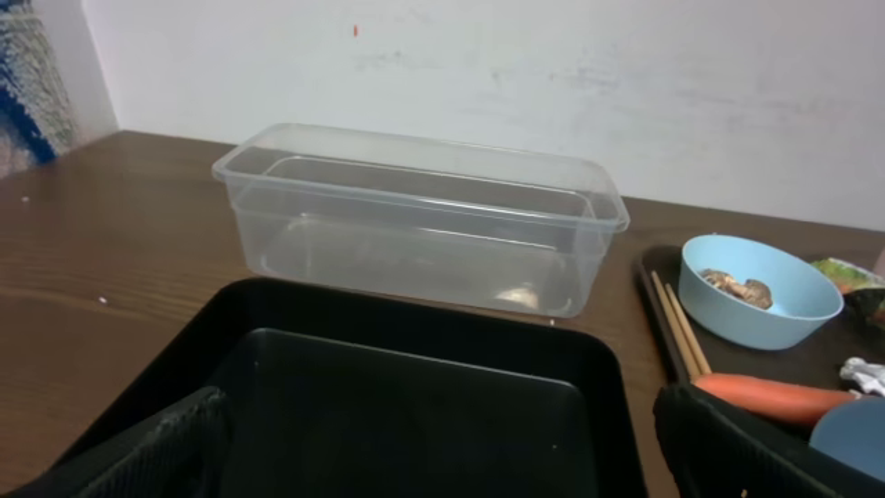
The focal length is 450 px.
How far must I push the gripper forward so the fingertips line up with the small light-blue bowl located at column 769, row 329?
Approx. 8.1 in.
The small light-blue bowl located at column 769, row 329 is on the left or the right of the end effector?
The small light-blue bowl located at column 769, row 329? right.
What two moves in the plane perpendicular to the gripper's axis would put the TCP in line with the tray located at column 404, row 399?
You'd move 1.0 in left and 5.6 in down.
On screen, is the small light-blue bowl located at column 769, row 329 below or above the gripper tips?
In the picture, the small light-blue bowl located at column 769, row 329 is above the gripper tips.
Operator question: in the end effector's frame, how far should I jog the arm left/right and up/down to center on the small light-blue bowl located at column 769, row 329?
Go 9.6 in right and 5.1 in down.
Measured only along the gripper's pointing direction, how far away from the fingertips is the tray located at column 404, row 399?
Approx. 5.8 in.
